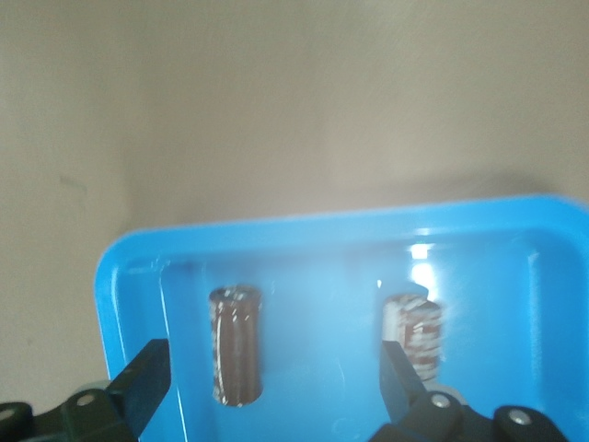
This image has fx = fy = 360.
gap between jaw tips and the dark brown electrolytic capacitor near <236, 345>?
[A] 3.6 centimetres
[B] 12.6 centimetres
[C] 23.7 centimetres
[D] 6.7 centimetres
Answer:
[A] 3.6 centimetres
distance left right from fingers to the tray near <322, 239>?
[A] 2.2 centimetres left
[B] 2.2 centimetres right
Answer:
[B] 2.2 centimetres right
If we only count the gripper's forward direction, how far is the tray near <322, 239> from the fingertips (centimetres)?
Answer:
1.2 centimetres
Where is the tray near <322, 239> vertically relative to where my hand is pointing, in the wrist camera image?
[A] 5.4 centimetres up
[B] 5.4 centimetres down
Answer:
[A] 5.4 centimetres up
